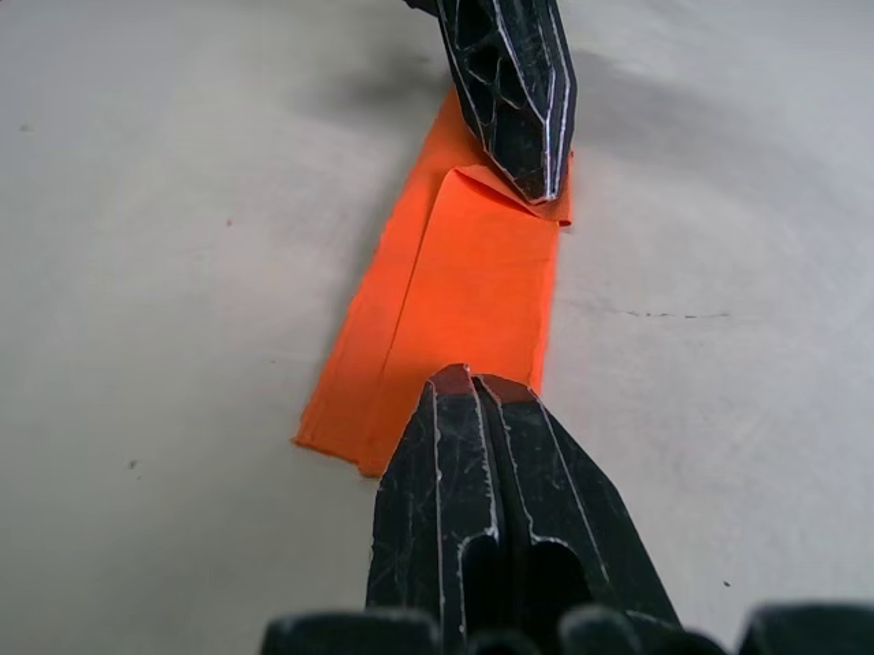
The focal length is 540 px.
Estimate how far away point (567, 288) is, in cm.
12.5
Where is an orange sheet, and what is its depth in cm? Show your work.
Pixel: (456, 285)
Opposite edges: (372, 266), (545, 343)
Size in pixels = √((545 - 372)² + (343 - 266)²) = 189 px
Actual size ≈ 4.2 cm
Distance = focal length · actual size / size in pixels = 540 · 4.2 / 189 = 12.0 cm
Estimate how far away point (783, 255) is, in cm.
14.2
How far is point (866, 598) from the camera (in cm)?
9.7
